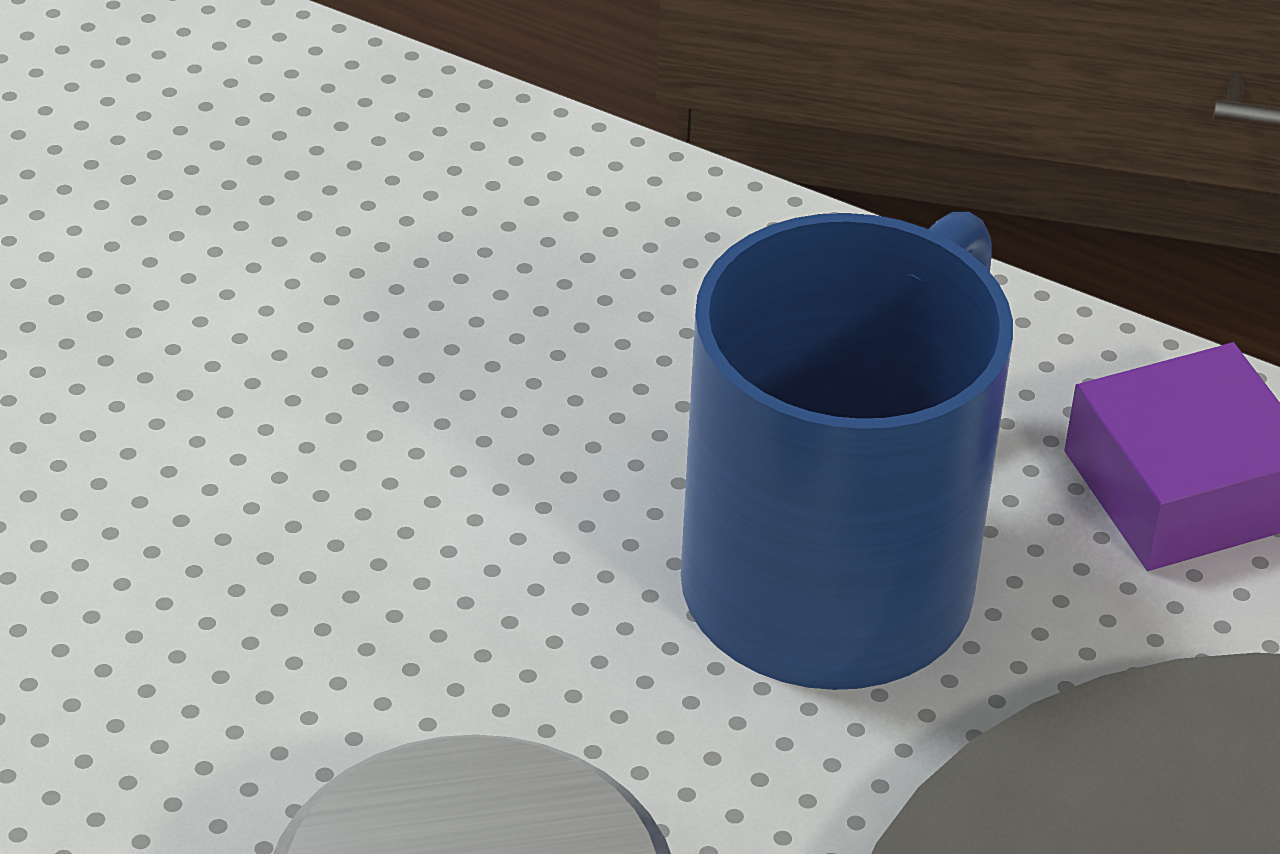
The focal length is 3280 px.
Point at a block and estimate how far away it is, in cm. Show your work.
Location: (1181, 454)
Edges: (1154, 363), (1205, 554)
Size in the image = sqrt((1205 - 1154)^2 + (554 - 363)^2) = 198 px
True size ≈ 4.9 cm
Depth = focal length * true size / size in the image = 3280 * 4.9 / 198 = 81.2 cm
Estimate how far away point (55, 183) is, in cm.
87.1
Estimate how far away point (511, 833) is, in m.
0.675
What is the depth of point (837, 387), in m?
0.777
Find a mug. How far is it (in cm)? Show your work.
Location: (833, 499)
Edges: (833, 689), (860, 214)
Size in the image = sqrt((860 - 833)^2 + (689 - 214)^2) = 476 px
True size ≈ 10.9 cm
Depth = focal length * true size / size in the image = 3280 * 10.9 / 476 = 75.1 cm
